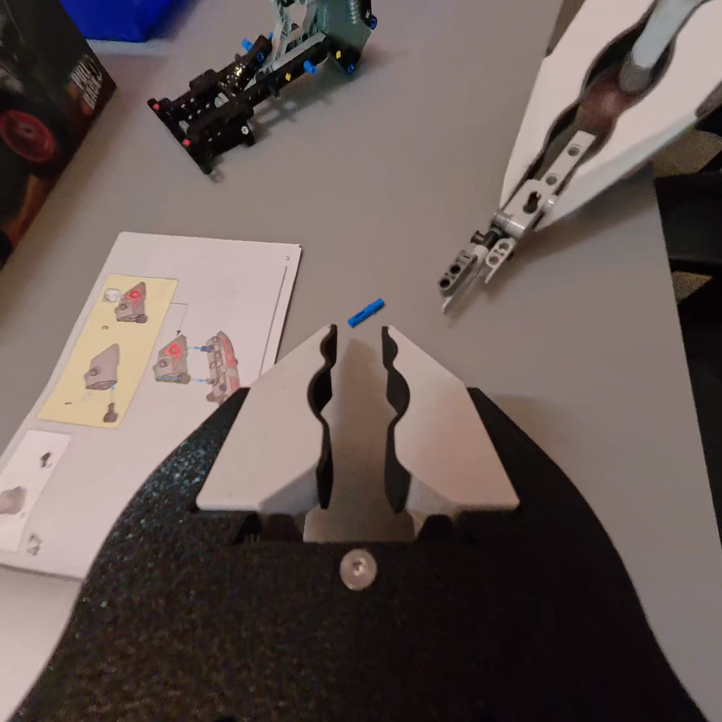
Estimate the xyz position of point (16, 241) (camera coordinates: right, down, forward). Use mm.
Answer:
(-237, -82, 209)

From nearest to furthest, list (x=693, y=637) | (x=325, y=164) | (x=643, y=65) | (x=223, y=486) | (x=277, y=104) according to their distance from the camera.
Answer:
(x=223, y=486) < (x=693, y=637) < (x=643, y=65) < (x=325, y=164) < (x=277, y=104)

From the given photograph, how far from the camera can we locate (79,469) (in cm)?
15.4

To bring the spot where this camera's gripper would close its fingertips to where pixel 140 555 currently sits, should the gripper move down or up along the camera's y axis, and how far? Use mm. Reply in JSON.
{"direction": "down", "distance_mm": 50}

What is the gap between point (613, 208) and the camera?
0.649 feet

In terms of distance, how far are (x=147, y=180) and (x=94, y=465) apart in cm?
20.2

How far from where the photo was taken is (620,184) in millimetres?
205

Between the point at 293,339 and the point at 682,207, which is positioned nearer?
the point at 293,339

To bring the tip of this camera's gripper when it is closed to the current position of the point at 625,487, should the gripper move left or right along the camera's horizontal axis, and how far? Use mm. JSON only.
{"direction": "right", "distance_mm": 126}

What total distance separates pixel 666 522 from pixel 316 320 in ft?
0.650

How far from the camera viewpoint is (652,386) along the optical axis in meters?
0.159

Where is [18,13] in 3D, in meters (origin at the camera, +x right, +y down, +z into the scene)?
(-0.219, -0.222, 0.194)

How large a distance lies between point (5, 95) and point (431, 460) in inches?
13.12

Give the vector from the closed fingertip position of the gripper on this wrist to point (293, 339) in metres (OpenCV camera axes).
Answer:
(-0.040, 0.002, 0.026)

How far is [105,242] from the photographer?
8.19 inches

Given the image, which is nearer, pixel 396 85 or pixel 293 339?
pixel 293 339

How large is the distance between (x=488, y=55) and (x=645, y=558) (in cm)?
36.6

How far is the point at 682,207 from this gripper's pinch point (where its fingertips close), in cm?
27.2

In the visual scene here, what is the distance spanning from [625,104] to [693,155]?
41.79 inches

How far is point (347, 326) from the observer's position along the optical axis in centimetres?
17.9

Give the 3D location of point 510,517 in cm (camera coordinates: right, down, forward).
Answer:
(3.0, 3.2, 6.2)

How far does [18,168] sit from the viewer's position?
8.05 inches

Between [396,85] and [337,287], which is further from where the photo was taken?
[396,85]

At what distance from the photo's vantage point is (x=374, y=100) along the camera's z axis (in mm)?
243

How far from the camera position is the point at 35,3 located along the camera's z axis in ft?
0.660

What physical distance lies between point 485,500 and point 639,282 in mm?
196

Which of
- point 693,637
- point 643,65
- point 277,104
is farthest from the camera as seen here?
point 277,104
